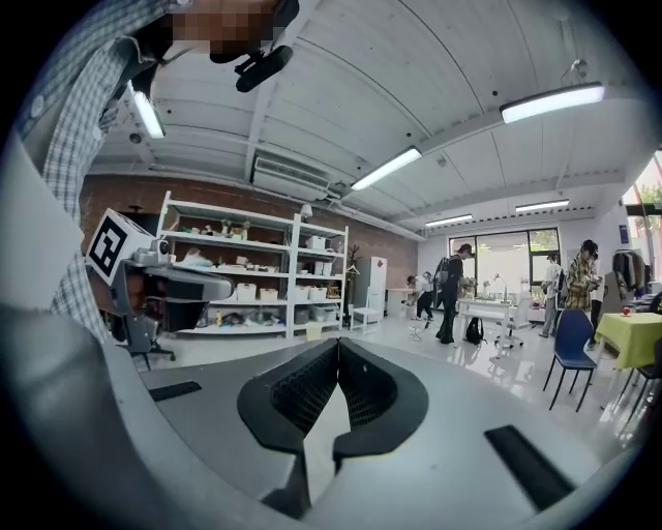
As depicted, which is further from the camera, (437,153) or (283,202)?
(283,202)

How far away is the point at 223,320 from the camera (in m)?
2.13

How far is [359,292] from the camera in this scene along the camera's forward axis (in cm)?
362.4

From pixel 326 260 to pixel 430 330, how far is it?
2717mm

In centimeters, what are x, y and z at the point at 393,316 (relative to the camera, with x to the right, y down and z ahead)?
(159.5, 140.3, 417.0)

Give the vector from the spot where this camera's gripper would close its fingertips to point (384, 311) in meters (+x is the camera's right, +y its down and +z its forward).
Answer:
(1.413, 1.273, 4.351)

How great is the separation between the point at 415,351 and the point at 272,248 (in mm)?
2773

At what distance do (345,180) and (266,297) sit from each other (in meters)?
2.52

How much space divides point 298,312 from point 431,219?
456.8cm

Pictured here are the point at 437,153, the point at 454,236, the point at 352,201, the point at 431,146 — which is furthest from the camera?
the point at 454,236

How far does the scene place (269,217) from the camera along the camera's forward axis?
226.7 centimetres

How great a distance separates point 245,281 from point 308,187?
6.631 ft

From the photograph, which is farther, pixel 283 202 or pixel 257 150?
pixel 283 202

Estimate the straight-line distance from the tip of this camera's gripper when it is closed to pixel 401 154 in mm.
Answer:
2150

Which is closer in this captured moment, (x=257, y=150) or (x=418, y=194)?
(x=257, y=150)

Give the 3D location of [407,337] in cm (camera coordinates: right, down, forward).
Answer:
(128.9, 131.6, 260.4)

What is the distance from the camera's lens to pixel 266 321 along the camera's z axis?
2418mm

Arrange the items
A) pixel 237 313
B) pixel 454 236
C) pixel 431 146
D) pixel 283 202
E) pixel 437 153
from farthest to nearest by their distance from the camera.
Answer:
1. pixel 454 236
2. pixel 283 202
3. pixel 237 313
4. pixel 437 153
5. pixel 431 146

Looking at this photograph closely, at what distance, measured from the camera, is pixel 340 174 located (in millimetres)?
2552

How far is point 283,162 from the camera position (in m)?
2.27

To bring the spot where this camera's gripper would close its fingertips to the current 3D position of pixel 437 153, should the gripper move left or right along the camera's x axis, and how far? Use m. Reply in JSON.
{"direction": "right", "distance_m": 1.487}

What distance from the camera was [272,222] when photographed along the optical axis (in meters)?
2.43

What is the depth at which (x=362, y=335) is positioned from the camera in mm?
2678

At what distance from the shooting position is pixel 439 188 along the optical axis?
2674 mm

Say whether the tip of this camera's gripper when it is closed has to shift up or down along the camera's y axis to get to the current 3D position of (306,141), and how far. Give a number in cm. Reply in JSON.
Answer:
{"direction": "up", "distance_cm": 186.9}

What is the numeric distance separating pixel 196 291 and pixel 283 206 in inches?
129.07

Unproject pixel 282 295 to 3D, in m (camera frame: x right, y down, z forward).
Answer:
(-0.993, 0.539, 2.783)
